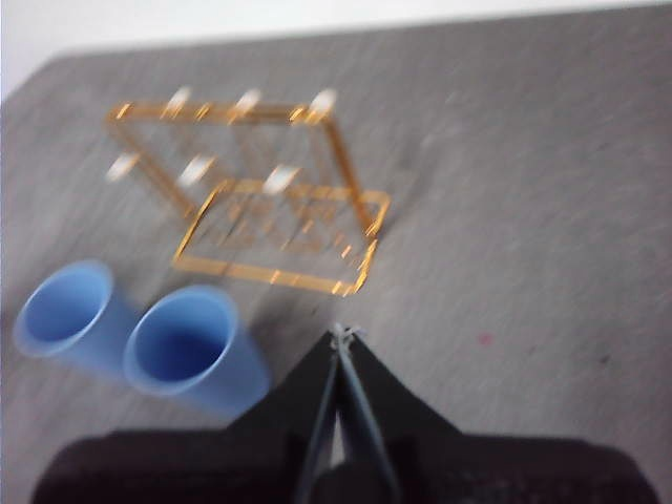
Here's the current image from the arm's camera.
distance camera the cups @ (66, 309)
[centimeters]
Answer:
43.5 cm.
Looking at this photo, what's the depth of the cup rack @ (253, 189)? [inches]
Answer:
22.6 in.
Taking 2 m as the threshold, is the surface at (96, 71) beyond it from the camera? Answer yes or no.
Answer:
No.
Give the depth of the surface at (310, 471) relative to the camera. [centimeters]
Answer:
8.2 cm.
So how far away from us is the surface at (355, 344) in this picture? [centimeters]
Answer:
12.0 cm.
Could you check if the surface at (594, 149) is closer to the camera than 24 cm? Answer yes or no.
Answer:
No.
